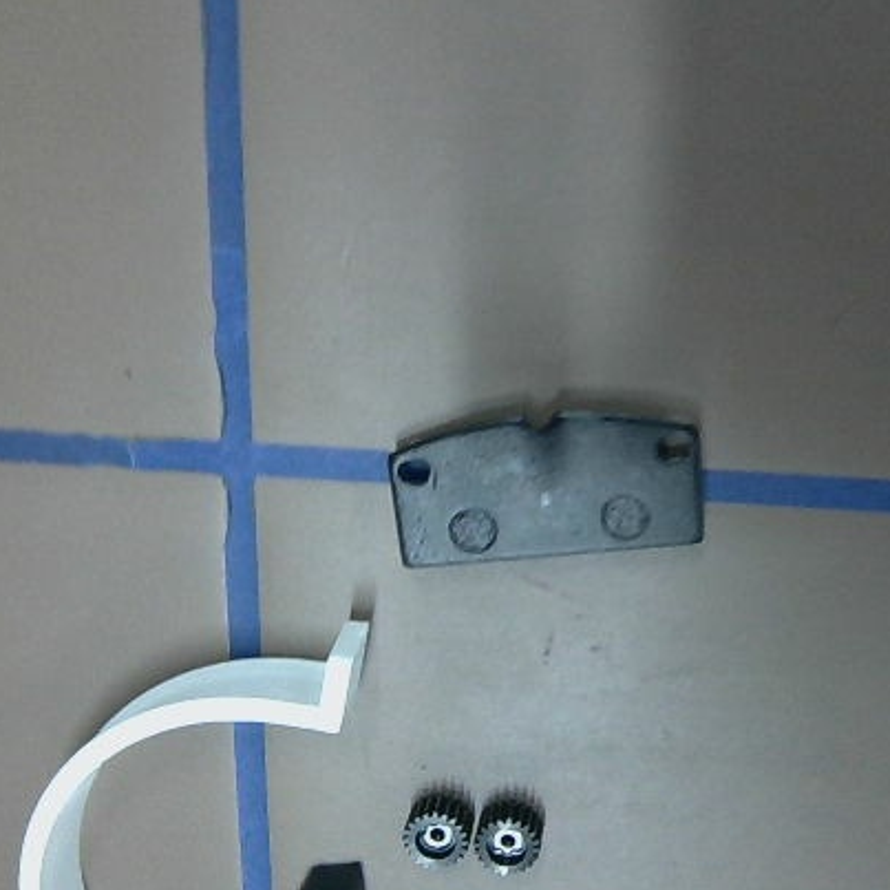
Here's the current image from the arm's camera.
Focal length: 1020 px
<question>How far do the arm's fingertips sit from the gear at (442, 816)? (Unit: cm)</question>
<answer>~17.9 cm</answer>
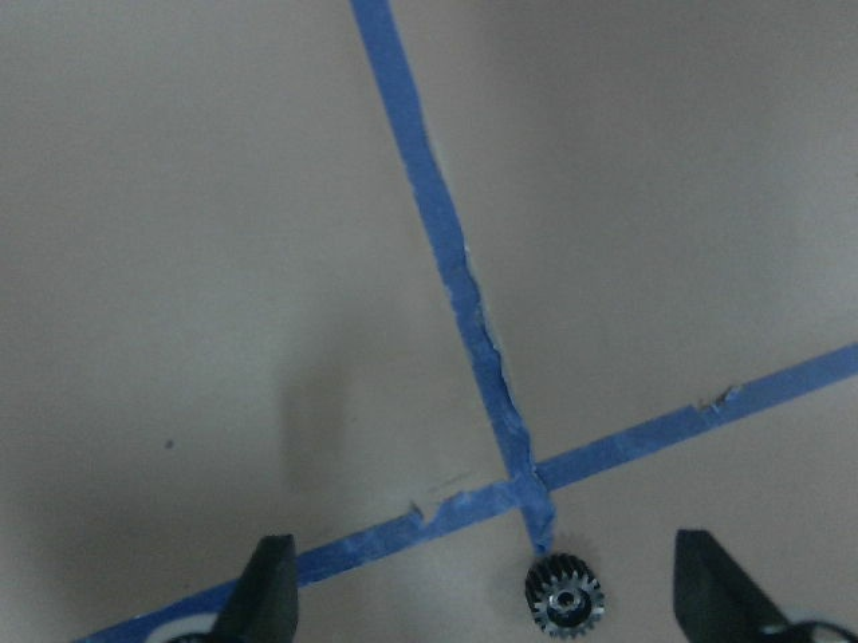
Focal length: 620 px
<question>How far do the arm's fingertips sit from the gear at (565, 595)? (Unit: cm)</question>
<answer>~4.2 cm</answer>
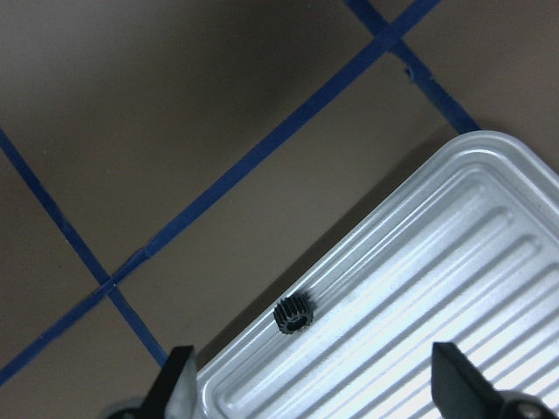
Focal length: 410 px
<question>How far do the arm's fingertips sit from the ribbed silver metal tray at (452, 261)? (Unit: cm)</question>
<answer>~10.9 cm</answer>
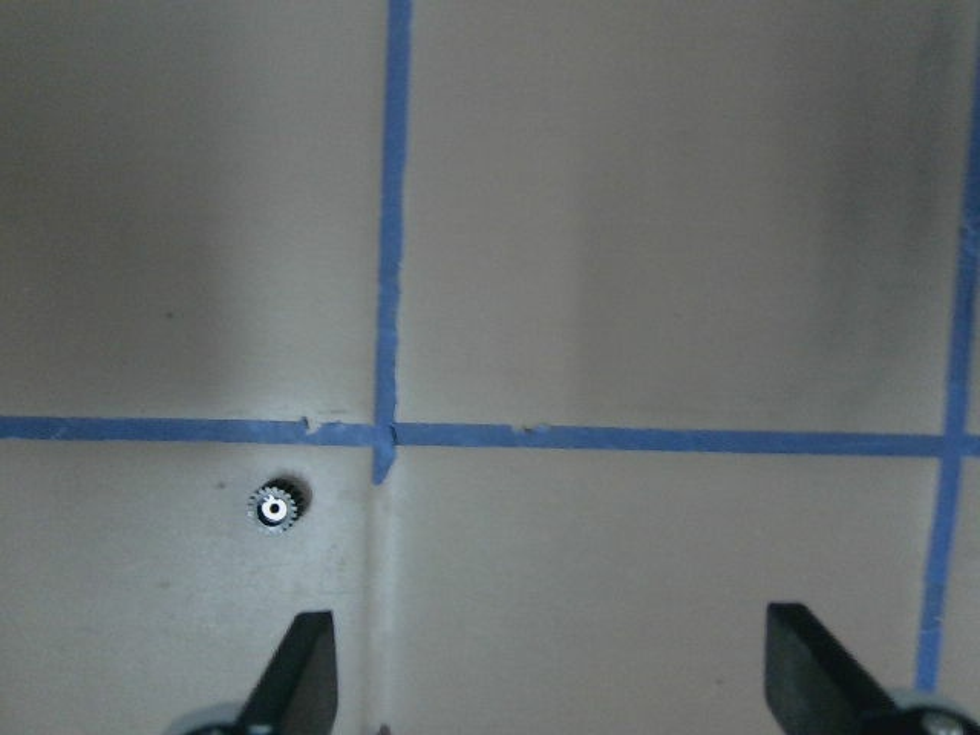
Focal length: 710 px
<question>How far do the arm's fingertips sit from the gear at (277, 501)? (Unit: cm)</question>
<answer>~18.3 cm</answer>
